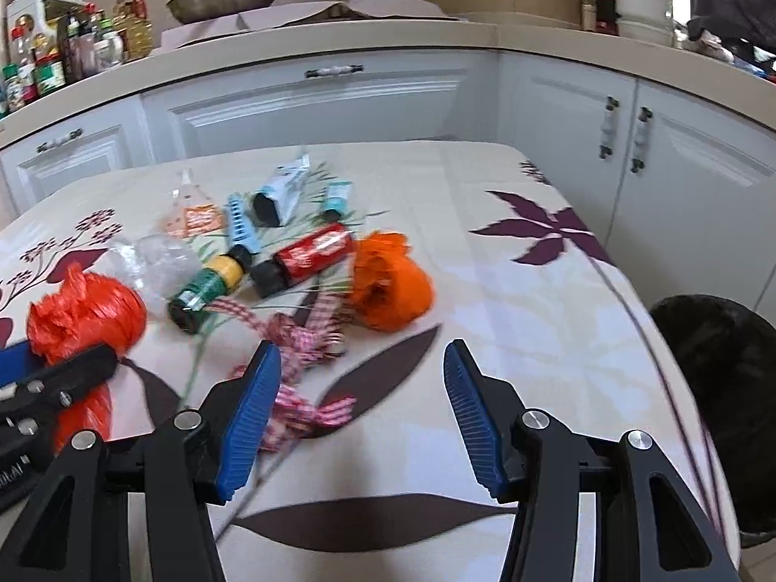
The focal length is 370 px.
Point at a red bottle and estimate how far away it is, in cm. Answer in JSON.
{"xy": [330, 244], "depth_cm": 23.5}
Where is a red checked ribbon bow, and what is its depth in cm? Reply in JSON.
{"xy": [303, 347], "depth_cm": 16.2}
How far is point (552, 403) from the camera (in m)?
0.143
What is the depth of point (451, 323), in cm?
19.4
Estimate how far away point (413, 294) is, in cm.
17.7
